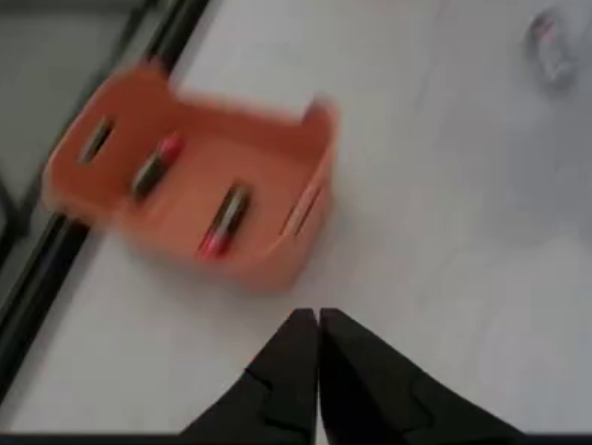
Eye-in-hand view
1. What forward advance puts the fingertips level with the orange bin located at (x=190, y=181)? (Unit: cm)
21.2 cm.
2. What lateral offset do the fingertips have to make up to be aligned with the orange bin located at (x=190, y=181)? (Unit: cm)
Left 6.1 cm.
